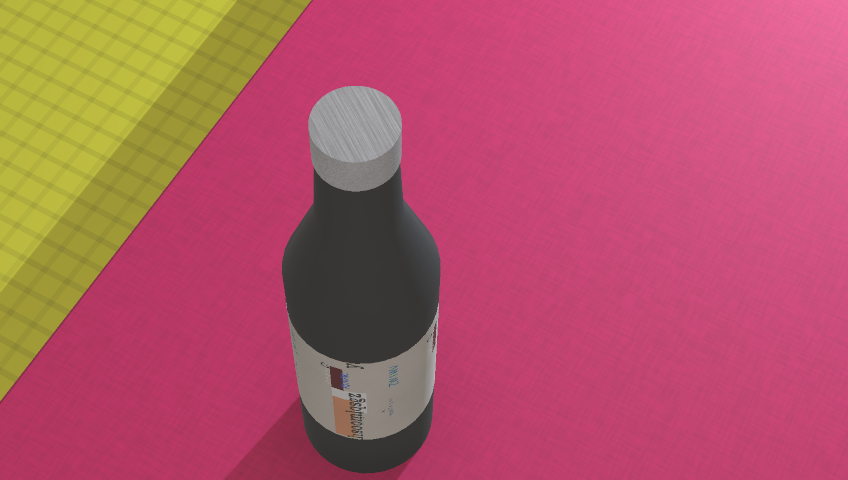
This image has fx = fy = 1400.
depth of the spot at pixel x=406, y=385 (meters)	0.565
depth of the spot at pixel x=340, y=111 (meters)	0.452
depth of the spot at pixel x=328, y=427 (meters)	0.599
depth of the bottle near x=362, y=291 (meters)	0.500
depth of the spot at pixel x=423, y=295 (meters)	0.518
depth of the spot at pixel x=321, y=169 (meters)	0.454
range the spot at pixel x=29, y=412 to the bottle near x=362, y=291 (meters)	0.224
